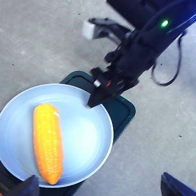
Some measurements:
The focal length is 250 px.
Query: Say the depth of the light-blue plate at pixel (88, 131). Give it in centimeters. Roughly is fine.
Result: 47 cm
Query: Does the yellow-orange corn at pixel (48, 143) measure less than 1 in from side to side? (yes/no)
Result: no
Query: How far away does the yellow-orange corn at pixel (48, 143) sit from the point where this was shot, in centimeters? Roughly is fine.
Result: 41 cm
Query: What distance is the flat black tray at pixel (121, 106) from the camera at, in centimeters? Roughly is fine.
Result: 52 cm
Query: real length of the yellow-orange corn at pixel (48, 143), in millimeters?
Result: 145 mm
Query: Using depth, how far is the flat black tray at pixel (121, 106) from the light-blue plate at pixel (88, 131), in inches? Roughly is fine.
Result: 4 in
